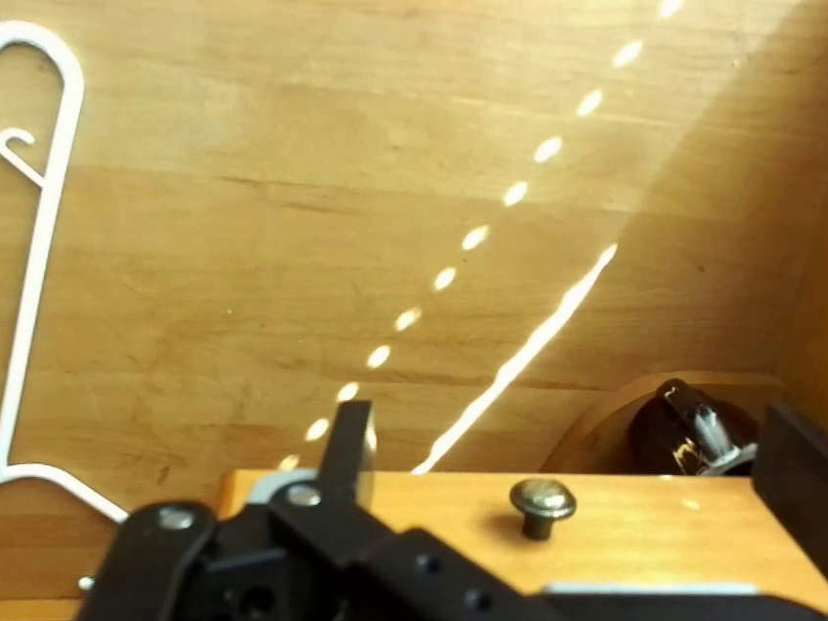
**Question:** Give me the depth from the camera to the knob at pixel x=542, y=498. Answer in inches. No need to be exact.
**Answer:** Seen from the camera, the knob at pixel x=542, y=498 lies at a depth of 9 inches.

